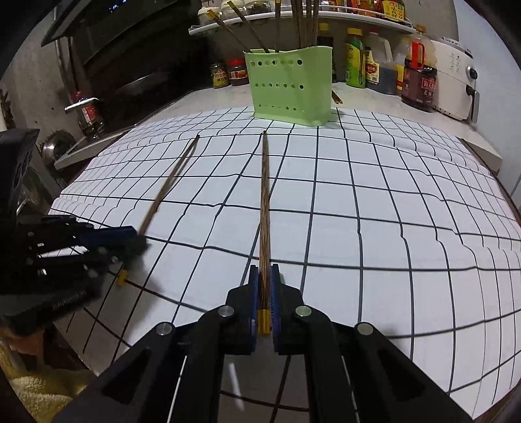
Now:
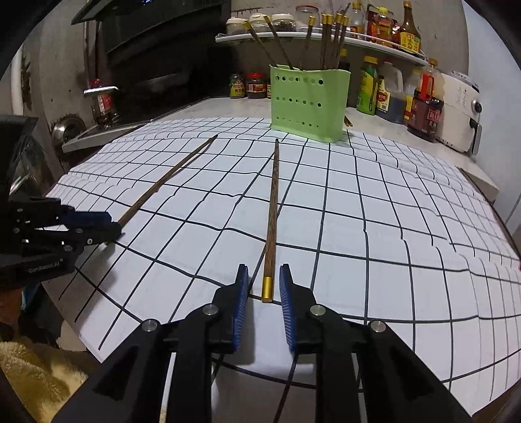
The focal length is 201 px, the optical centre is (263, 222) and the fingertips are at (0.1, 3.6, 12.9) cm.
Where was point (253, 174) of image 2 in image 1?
[234, 176]
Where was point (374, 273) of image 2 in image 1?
[370, 285]
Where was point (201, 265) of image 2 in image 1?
[185, 289]
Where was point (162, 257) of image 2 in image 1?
[150, 284]
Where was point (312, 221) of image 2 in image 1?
[300, 226]
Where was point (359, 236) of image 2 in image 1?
[352, 240]
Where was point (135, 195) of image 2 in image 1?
[120, 216]
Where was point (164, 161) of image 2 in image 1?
[147, 171]
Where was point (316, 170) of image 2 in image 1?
[304, 161]
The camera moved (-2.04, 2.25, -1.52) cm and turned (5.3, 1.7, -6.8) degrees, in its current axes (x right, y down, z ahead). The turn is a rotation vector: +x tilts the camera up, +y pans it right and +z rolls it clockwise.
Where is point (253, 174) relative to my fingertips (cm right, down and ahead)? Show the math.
Match in image 1: (234, 176)
Lens distortion: small
With the camera's turn undone = (234, 176) rotated by (-5.3, -1.7, 6.8) degrees = (233, 192)
Shift in x = 233 − 253 = -20 px
Pixels from centre = 233 − 263 = -30 px
Depth = (focal length × move right − pixels from centre × move ahead) / shift = (201 × (-2.04) − (-30) × (-1.52)) / (-20) = (-410.04 − 45.6) / (-20) = -455.64 / (-20) = 22.8 cm
Right of the camera = (x − centre x) × depth / focal length = (253 − 263) × 22.8 / 201 = -1.1 cm
Down from the camera = (y − centre y) × depth / focal length = (174 − 222) × 22.8 / 201 = -5.4 cm
Offset = (right, down, depth) − fingertips = (-1.1, -5.4, 22.8) − (0.1, 3.6, 12.9) = (-1.2, -9.0, 9.9) cm
Between the fingers? no
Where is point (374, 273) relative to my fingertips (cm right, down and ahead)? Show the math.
Match in image 1: (370, 285)
Lens distortion: large, but it has little effect on this depth
With the camera's turn undone = (370, 285) rotated by (-5.3, -1.7, 6.8) degrees = (357, 317)
Shift in y = 317 − 273 = 44 px
Pixels from centre = 317 − 222 = 95 px
Depth = (focal length × move down − pixels from centre × move ahead) / shift = (201 × 2.25 − 95 × (-1.52)) / 44 = (452.25 − (-144.4)) / 44 = 596.65 / 44 = 13.6 cm
Right of the camera ≈ 8.7 cm
Down from the camera ≈ 4.0 cm
Offset = (right, down, depth) − fingertips = (8.7, 4.0, 13.6) − (0.1, 3.6, 12.9) = (8.6, 0.4, 0.7) cm
Between the fingers? no
